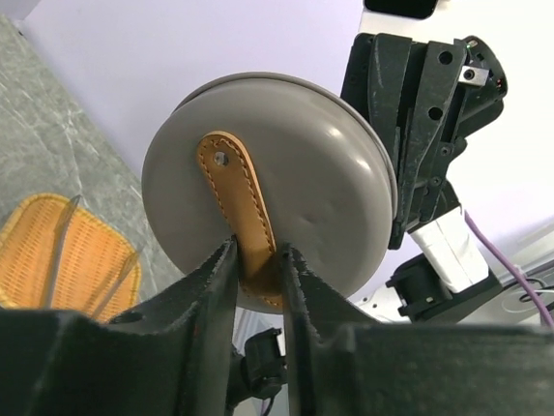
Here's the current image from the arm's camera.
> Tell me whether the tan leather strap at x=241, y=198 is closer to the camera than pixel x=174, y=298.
No
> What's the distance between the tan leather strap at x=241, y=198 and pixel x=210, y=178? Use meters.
0.013 meters
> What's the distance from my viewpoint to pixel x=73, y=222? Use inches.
21.5 inches
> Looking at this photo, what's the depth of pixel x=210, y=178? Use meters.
0.136 meters
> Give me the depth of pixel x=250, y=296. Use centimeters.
15.7 centimeters
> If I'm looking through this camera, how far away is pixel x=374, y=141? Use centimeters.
14.2 centimeters
